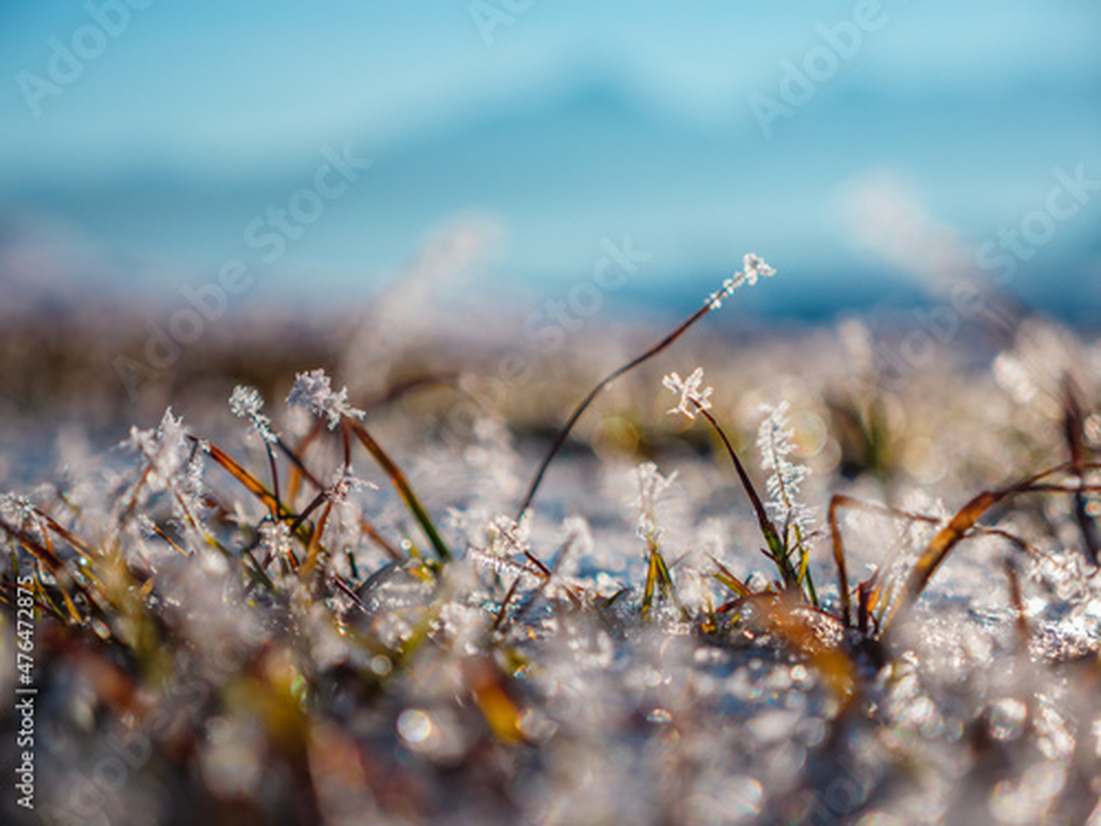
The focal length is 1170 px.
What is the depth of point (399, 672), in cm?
12.8
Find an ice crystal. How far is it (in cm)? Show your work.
Position in the image: (785, 472)
Endpoints: (769, 406), (800, 542)
Size in the image = sqrt((800 - 769)^2 + (542 - 406)^2) = 139 px
Physical size ≈ 1.8 cm
Distance = focal length * physical size / size in the image = 1170 * 1.8 / 139 = 15.2 cm
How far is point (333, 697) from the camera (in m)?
0.13
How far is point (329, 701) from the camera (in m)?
0.12
